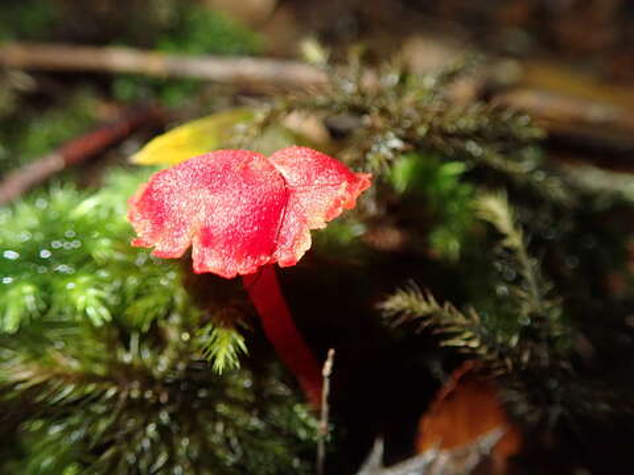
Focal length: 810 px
I'd like to know the width of the red mushroom stem. Measure in millimetres. Reply in plain English.
The width of the red mushroom stem is 3 mm.
Guess how far the red mushroom is from the lens. Measure in millimetres. Reply in plain English.
From where the picture was taken, the red mushroom is about 66 mm away.
